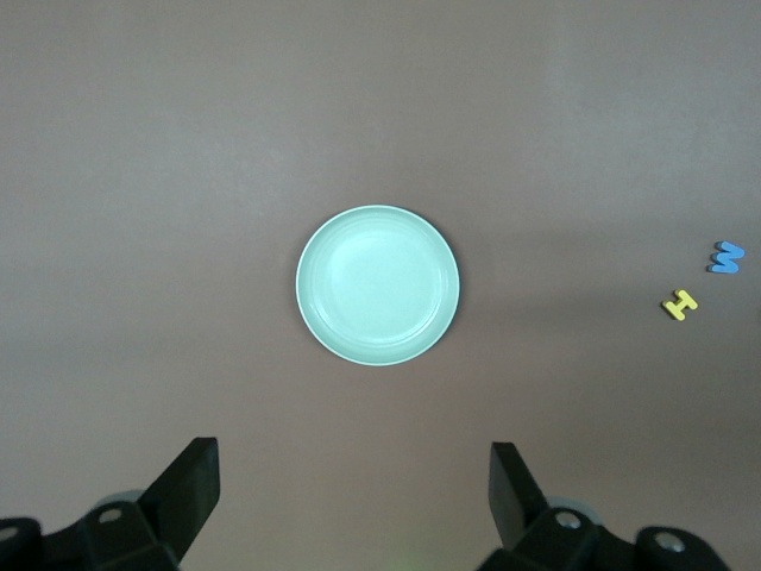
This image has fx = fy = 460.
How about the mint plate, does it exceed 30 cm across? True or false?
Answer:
false
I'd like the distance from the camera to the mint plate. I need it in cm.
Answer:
58.6
